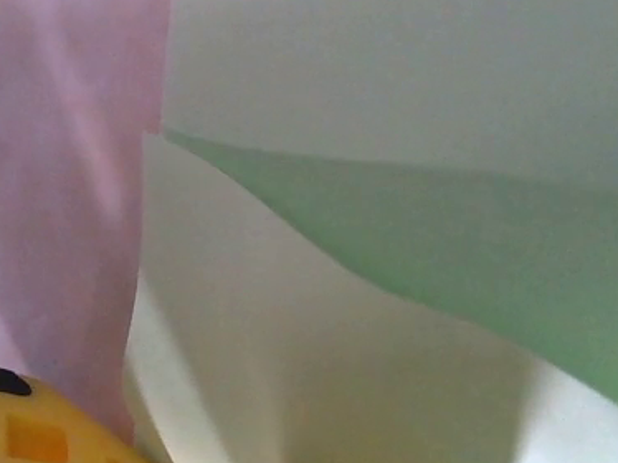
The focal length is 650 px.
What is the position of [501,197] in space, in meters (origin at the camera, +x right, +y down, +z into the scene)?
(0.019, -0.003, 0.067)

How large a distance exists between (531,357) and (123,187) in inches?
2.65

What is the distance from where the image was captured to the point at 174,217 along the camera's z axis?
96 millimetres

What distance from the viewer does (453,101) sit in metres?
0.068

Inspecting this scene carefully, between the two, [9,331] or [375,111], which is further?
[9,331]

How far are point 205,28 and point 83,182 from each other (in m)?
0.039

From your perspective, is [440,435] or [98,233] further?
[98,233]

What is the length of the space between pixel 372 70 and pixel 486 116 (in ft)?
0.046

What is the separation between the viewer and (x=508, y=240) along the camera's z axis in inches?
2.63

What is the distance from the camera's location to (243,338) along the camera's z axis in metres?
0.092

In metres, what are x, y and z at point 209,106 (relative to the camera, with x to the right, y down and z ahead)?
(-0.014, -0.017, 0.089)

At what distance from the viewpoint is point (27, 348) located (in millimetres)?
133

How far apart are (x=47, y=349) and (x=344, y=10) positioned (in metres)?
0.092

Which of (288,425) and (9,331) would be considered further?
(9,331)

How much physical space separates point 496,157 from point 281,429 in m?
0.048

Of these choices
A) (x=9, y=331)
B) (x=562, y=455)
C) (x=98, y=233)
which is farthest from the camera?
(x=9, y=331)

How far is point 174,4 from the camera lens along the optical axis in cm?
9.0

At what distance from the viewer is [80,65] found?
0.346ft

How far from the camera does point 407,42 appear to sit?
7.0cm

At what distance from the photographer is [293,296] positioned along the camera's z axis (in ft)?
0.280

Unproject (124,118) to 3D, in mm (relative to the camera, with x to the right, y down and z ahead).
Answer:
(-29, -17, 101)

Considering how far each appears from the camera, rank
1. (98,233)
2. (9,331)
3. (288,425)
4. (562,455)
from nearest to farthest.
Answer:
(562,455) → (288,425) → (98,233) → (9,331)
